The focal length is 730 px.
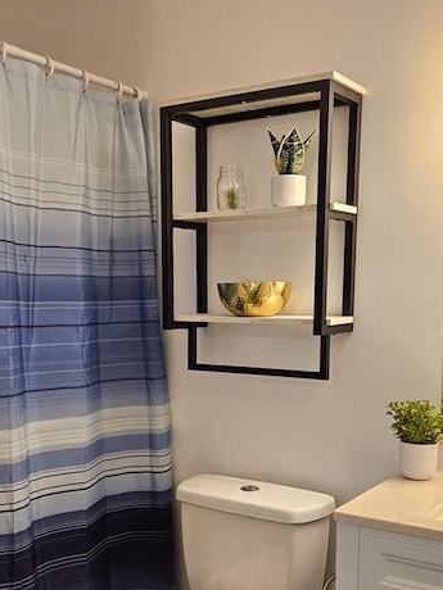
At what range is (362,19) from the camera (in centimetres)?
210

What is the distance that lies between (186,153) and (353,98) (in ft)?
1.97

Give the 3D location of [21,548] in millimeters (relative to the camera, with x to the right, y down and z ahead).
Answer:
(-562, 708, 1954)

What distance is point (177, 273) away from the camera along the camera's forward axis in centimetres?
242

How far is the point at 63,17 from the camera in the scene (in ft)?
8.75

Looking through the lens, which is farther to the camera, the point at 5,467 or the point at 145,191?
the point at 145,191

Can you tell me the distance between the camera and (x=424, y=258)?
2.00 meters

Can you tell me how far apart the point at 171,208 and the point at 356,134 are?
58cm

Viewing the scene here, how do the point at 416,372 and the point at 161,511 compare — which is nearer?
the point at 416,372

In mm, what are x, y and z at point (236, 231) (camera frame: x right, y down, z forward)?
(48, -194, 2325)

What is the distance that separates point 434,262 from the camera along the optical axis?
198cm

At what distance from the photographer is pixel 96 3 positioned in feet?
8.50

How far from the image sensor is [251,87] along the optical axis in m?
2.07

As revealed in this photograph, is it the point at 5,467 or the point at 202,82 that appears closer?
the point at 5,467

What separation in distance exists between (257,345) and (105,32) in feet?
3.89

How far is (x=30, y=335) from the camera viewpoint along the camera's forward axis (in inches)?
81.0

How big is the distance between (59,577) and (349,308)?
3.86 feet

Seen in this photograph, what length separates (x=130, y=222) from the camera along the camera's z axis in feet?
7.85

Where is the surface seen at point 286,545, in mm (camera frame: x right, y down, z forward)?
(183, 700, 1953)

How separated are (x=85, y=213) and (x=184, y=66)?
1.92 ft

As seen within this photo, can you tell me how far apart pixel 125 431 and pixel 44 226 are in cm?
70
